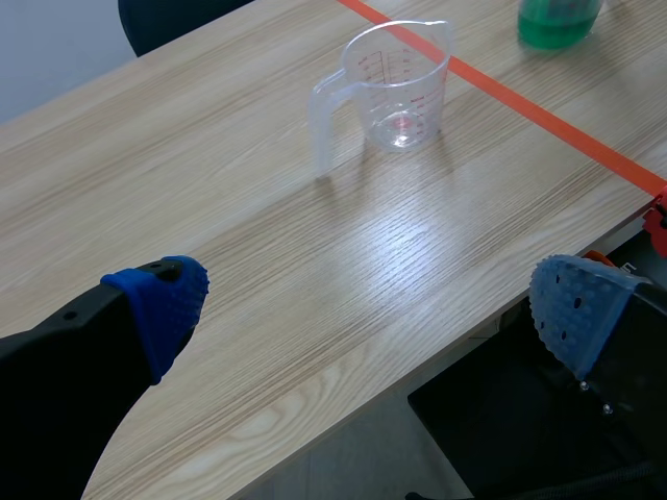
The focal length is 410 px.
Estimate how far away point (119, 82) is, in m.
0.566
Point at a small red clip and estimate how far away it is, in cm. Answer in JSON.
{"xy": [651, 224], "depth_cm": 31.6}
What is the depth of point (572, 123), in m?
0.373
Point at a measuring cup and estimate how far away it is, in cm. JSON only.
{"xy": [409, 119], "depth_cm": 35.5}
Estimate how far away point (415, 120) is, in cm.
35.8
